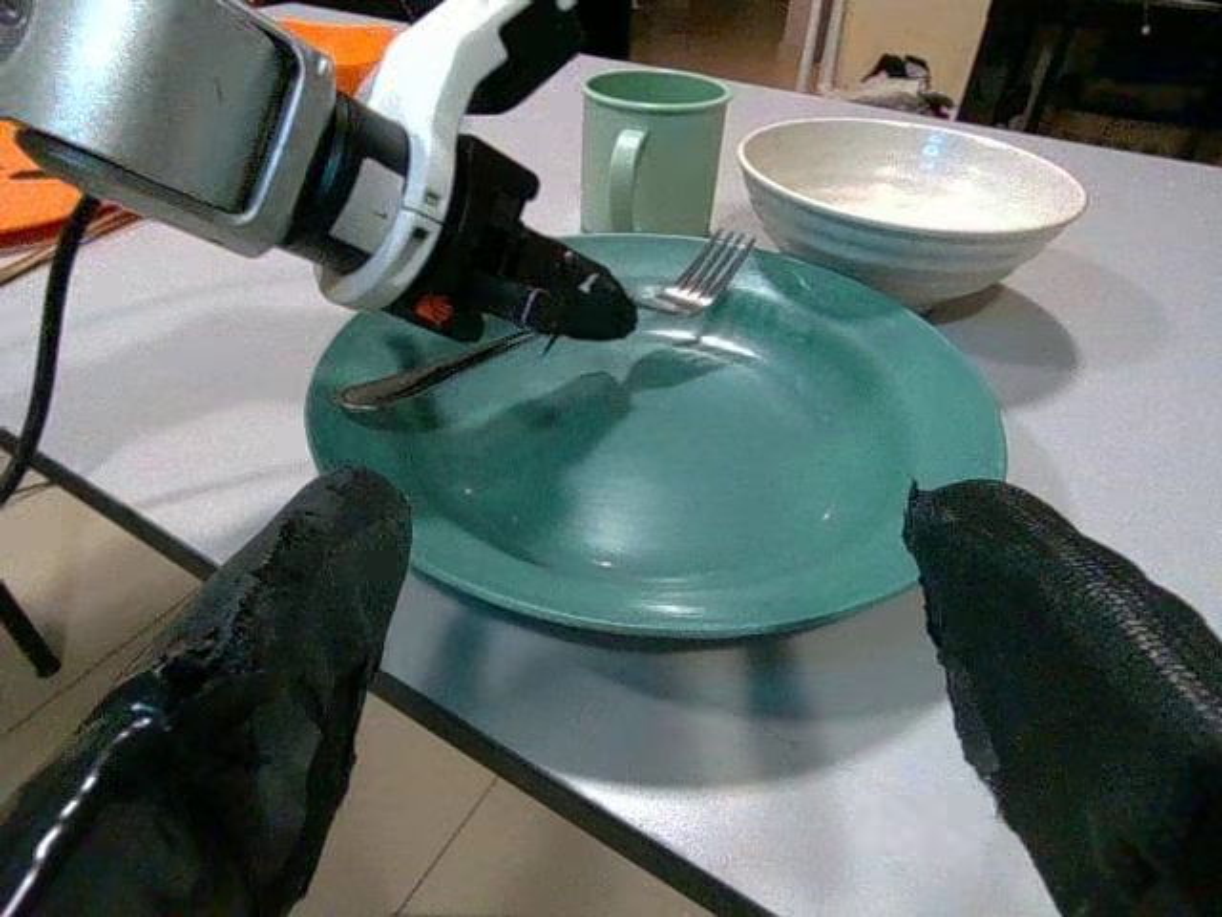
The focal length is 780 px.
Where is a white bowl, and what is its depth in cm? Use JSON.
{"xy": [927, 211], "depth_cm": 40.3}
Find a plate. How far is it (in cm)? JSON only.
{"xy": [694, 478], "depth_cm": 26.2}
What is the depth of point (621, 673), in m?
0.210
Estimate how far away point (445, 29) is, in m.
0.211
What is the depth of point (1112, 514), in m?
0.264
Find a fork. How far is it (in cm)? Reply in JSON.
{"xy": [697, 287], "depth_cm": 33.8}
